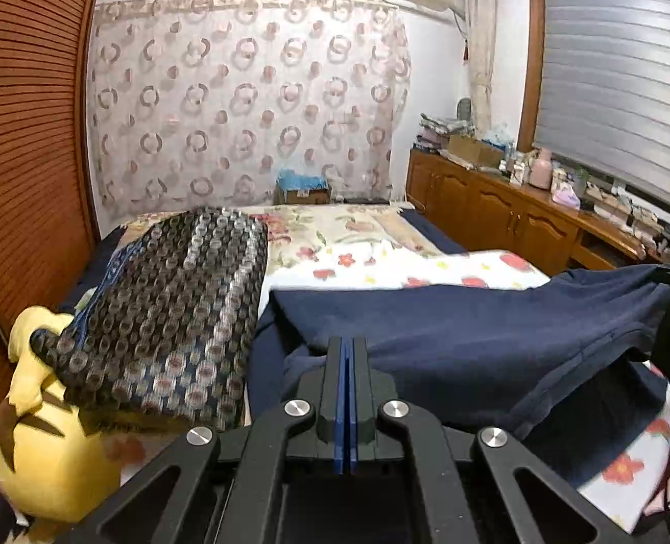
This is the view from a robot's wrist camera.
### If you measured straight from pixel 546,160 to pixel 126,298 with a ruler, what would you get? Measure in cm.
199.6 centimeters.

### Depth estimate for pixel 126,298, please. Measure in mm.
252 millimeters.

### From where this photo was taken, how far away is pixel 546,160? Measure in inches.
57.8 inches.

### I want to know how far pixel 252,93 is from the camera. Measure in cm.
175.9 centimeters.

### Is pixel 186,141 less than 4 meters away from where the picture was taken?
Yes.

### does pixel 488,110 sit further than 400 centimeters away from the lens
No.

